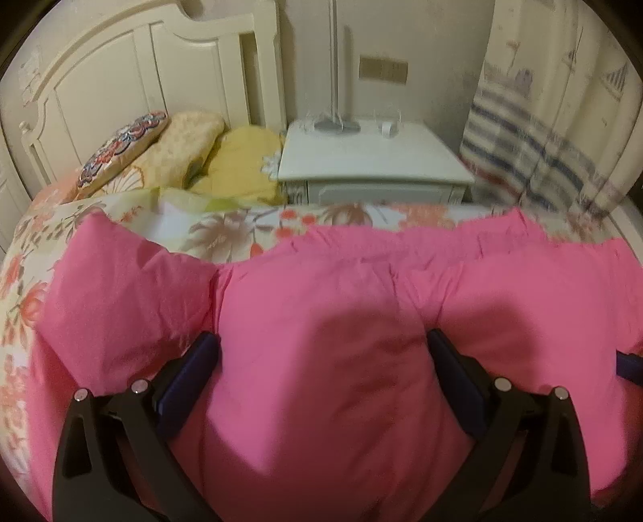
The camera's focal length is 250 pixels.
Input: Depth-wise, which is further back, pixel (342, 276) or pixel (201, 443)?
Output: pixel (342, 276)
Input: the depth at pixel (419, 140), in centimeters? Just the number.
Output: 67.9
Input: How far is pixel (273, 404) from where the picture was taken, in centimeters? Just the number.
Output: 6.8
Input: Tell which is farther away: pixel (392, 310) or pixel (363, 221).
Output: pixel (363, 221)
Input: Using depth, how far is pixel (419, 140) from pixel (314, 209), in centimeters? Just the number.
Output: 63.7
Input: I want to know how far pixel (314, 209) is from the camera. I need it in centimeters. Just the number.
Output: 24.8
